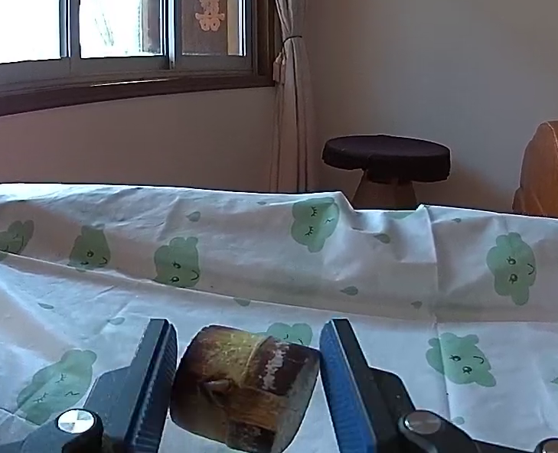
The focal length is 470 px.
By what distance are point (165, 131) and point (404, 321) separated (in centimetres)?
159.7

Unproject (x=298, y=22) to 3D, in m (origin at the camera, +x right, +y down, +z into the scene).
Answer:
(0.114, -1.041, 2.248)

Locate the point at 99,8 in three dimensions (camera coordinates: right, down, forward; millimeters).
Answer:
(-649, -798, 1497)

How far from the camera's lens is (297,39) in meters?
2.26

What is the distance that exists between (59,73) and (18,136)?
282 millimetres

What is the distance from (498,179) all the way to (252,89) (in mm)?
1343

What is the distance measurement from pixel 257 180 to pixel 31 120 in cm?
130.1

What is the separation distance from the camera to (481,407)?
24.6 centimetres

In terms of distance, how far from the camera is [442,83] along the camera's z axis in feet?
7.40

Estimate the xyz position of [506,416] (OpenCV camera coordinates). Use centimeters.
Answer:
(13.4, 11.1, 23.6)

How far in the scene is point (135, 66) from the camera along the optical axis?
165.9 cm

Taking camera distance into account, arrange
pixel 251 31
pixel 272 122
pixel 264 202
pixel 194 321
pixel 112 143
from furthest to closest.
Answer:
1. pixel 272 122
2. pixel 251 31
3. pixel 112 143
4. pixel 264 202
5. pixel 194 321

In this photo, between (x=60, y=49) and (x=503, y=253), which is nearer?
(x=503, y=253)

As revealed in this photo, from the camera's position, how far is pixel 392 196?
2096 millimetres

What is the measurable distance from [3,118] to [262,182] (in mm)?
1440

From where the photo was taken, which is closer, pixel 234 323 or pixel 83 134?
pixel 234 323

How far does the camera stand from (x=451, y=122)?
2288 mm

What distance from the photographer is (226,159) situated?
213.5cm

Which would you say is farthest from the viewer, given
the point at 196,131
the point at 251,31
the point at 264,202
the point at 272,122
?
the point at 272,122

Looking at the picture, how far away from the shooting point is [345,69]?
2471 millimetres

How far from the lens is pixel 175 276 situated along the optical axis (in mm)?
402

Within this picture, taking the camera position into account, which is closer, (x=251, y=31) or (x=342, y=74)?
(x=251, y=31)

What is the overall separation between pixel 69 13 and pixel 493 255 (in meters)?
1.50
